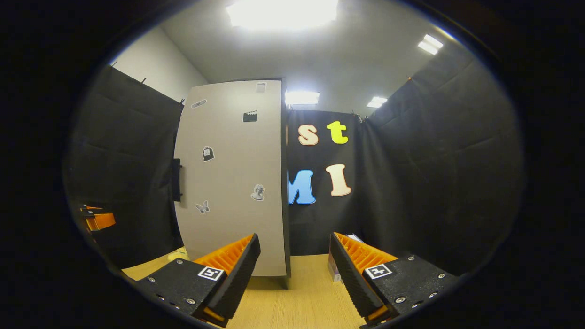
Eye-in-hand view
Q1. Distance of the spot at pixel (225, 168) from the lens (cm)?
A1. 47.9 cm

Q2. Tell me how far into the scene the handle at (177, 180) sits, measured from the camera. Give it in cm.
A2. 43.5 cm

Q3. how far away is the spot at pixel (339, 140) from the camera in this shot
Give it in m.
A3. 1.437 m

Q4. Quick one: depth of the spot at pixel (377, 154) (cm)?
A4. 121.7 cm

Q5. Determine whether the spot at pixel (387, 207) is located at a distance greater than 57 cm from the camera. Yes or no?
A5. yes

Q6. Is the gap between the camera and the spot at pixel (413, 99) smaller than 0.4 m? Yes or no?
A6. no

